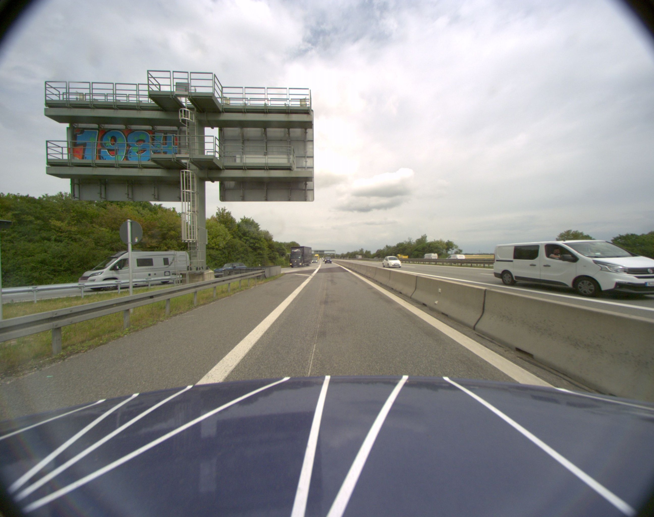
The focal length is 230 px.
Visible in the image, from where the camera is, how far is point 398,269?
85.8 feet

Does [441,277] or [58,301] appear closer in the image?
[58,301]

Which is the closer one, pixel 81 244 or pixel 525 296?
pixel 525 296

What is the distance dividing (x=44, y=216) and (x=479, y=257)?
33391 millimetres

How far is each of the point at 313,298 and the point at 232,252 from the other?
92.9 ft

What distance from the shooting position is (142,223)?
2591 cm

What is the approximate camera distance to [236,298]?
9.86 meters

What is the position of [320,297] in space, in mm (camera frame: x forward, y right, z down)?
(9578, -313, 1502)

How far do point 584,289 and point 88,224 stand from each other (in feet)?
121

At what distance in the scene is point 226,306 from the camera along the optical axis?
830cm

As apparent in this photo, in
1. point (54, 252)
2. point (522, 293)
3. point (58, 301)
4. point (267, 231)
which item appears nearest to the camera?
point (522, 293)

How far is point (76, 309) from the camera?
861 centimetres

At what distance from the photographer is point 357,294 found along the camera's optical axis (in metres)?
9.93

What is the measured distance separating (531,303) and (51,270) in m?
29.5

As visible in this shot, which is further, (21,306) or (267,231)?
(267,231)

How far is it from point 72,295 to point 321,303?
600 inches

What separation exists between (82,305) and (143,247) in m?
19.5

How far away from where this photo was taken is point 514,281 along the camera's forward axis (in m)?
10.2

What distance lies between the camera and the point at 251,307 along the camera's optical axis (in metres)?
7.91

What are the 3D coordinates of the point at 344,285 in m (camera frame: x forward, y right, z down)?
(13.51, 0.97, 1.41)

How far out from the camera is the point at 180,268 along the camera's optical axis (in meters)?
17.8

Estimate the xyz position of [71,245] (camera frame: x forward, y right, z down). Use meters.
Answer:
(18.85, -21.11, -1.24)

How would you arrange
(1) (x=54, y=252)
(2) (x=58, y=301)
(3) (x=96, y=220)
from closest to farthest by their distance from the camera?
(2) (x=58, y=301) < (1) (x=54, y=252) < (3) (x=96, y=220)
